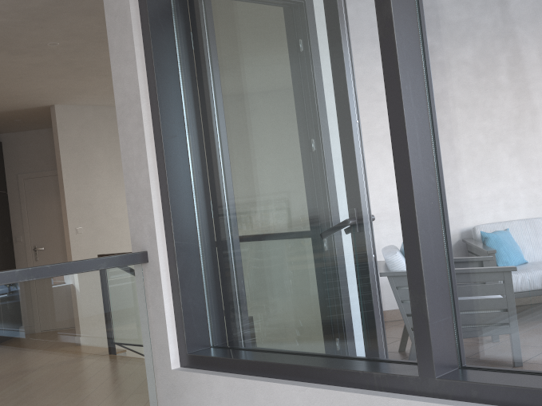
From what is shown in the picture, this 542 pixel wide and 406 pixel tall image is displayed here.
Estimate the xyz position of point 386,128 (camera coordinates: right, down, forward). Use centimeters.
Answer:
(37, -24, 226)

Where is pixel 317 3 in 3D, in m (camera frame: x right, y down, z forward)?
(0.16, -0.69, 2.44)

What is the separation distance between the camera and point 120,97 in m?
3.09

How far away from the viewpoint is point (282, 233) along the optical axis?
2655 mm

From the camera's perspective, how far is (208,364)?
112 inches

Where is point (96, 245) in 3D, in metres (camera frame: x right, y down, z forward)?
(-1.99, 0.48, 8.21)

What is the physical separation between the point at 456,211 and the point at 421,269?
0.21 metres

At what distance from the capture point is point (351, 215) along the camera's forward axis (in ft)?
7.87

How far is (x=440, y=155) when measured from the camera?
2122mm

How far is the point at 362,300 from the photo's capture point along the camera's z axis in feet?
7.84

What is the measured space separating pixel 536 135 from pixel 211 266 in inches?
60.1

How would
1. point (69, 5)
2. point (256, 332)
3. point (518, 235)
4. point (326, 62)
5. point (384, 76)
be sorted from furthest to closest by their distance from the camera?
1. point (69, 5)
2. point (256, 332)
3. point (326, 62)
4. point (384, 76)
5. point (518, 235)

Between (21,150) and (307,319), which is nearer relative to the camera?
(307,319)

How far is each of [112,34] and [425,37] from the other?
1523mm

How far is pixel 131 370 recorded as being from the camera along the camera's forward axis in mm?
2948

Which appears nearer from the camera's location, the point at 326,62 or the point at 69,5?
the point at 326,62

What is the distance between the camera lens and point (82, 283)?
2.84 metres

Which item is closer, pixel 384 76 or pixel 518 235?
pixel 518 235

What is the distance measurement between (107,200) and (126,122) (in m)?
5.44

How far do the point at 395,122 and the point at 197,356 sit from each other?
136cm

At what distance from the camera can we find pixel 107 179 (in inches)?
330

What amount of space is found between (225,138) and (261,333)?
0.79m

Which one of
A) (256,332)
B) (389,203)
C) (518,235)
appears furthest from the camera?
(256,332)
